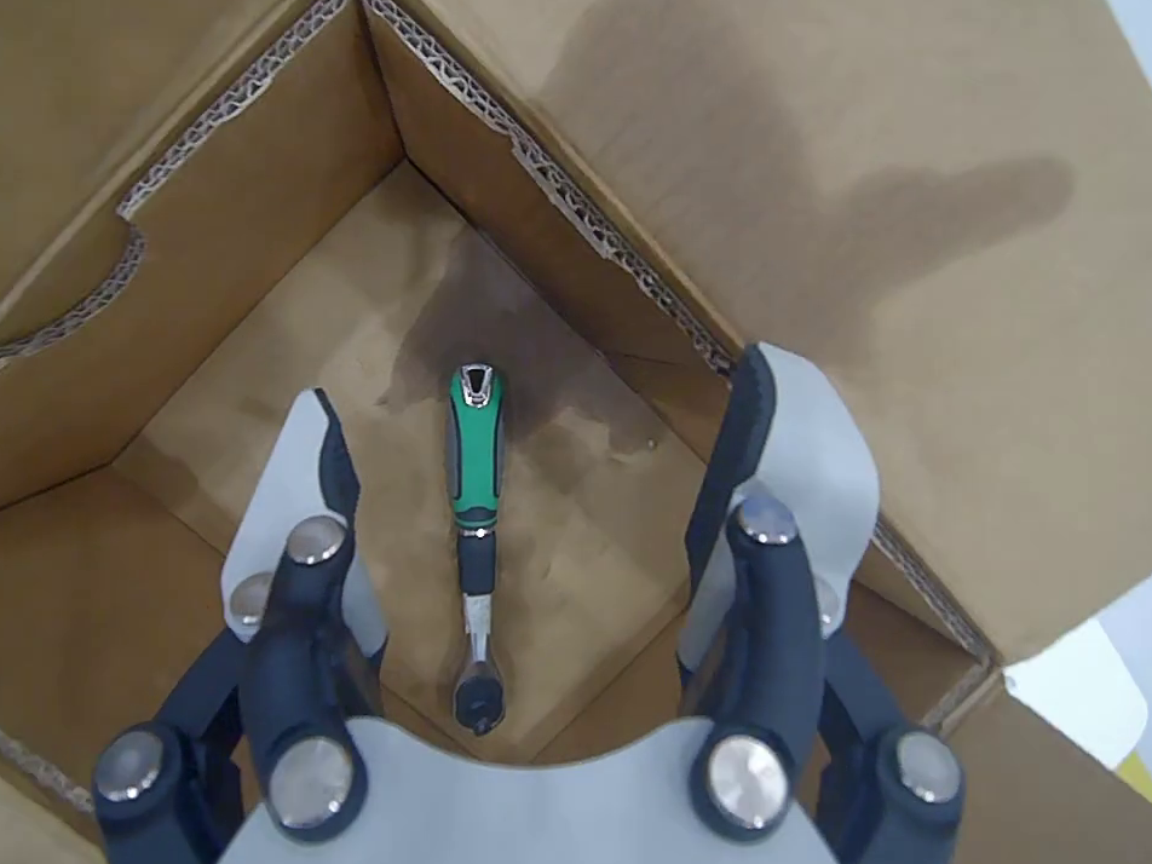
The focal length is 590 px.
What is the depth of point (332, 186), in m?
0.24
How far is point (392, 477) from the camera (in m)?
0.31
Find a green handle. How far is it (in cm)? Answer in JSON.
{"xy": [471, 456], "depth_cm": 29.0}
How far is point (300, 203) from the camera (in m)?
0.23
